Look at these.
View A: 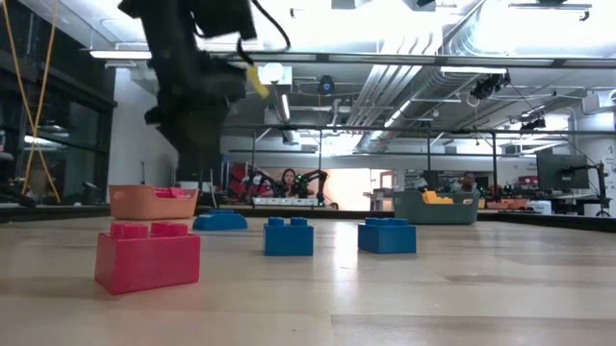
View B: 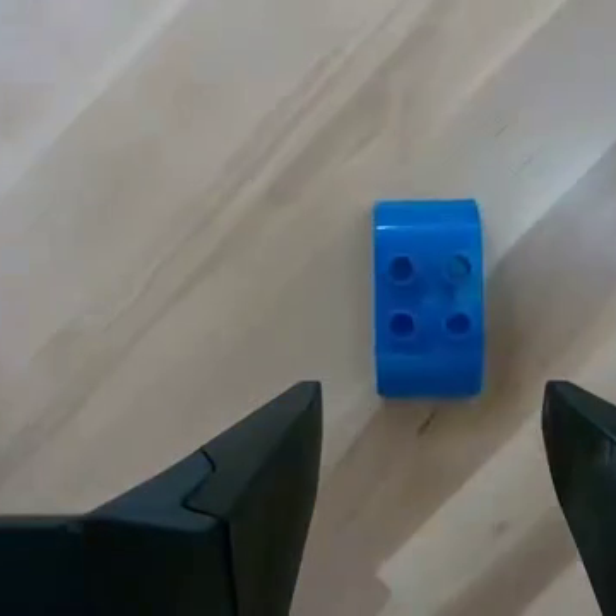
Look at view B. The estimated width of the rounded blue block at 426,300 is 3.2 centimetres.
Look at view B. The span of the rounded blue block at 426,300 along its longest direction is 6.1 centimetres.
